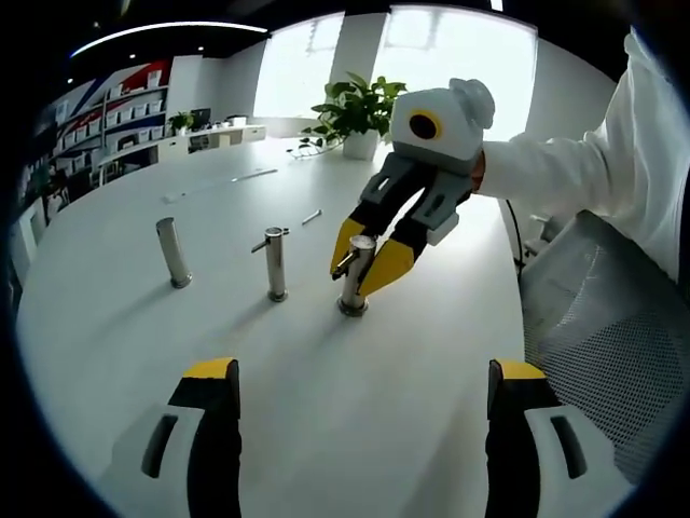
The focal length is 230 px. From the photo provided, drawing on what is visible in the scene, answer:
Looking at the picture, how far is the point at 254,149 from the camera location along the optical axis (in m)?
0.794

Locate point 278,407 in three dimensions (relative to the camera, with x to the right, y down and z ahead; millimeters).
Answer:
(-50, 89, 114)

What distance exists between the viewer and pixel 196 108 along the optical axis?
313.1 cm

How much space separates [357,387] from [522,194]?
25.9 cm

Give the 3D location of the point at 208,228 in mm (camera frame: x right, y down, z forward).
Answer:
(-207, -48, 261)

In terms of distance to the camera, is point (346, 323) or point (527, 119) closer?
point (346, 323)

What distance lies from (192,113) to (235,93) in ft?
5.167

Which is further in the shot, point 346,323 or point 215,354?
point 346,323

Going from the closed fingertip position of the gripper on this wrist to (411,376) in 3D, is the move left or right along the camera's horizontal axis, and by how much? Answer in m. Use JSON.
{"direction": "right", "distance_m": 0.034}

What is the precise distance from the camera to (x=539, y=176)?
0.187 meters

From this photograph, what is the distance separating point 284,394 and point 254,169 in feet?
1.825

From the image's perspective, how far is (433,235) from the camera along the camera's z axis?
0.164 metres

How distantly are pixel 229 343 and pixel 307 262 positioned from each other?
122mm

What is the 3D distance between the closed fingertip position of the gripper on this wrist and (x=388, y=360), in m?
0.049

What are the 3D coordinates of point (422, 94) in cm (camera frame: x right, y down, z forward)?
(4.7, -12.6, 13.1)

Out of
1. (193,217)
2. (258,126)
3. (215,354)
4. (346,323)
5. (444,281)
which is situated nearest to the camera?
(215,354)

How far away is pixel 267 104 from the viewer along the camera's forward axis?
3.004 m

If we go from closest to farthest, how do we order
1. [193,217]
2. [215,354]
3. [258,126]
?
1. [215,354]
2. [193,217]
3. [258,126]

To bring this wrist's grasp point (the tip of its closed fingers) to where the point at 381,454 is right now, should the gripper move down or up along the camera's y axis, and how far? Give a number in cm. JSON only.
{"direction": "down", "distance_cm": 5.4}

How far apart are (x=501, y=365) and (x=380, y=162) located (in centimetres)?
88.0

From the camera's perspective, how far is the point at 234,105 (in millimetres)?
3298

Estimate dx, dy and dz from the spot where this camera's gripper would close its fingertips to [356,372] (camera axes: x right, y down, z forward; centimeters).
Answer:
(-0.6, 1.8, 3.1)

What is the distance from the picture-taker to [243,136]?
245.3 cm

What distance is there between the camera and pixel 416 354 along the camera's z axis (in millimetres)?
167

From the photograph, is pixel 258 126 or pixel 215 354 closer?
pixel 215 354

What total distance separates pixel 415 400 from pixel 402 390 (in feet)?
0.041

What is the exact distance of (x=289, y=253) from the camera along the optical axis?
24.7 cm
